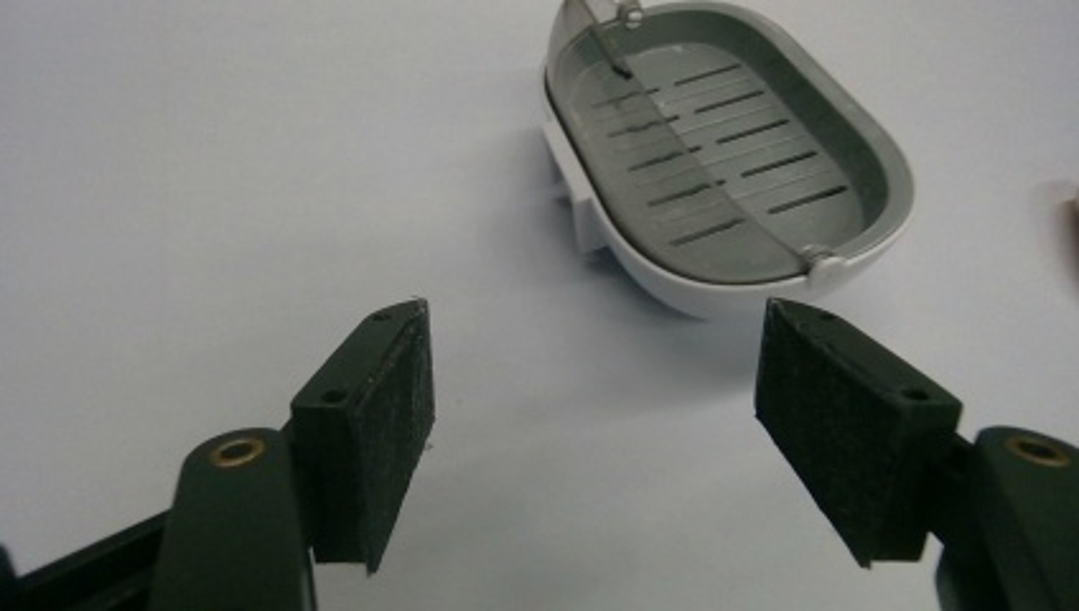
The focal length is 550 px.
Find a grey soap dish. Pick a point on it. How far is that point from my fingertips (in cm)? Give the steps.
Where the fingertips would meet: pixel (586, 342), depth ≈ 11.4 cm
Grey soap dish: pixel (736, 171), depth ≈ 17.3 cm
Ahead = object depth - fingertip depth = 17.3 - 11.4 = 5.9 cm
Right of the fingertips ≈ 5.2 cm
Down from the fingertips ≈ -5.0 cm
Straight-line distance = √(ahead² + right² + down²) = √(5.9² + 5.2² + (-5.0)²) = 9.3 cm
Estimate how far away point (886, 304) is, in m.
0.197
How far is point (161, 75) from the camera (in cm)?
21.5
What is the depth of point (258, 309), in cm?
16.0
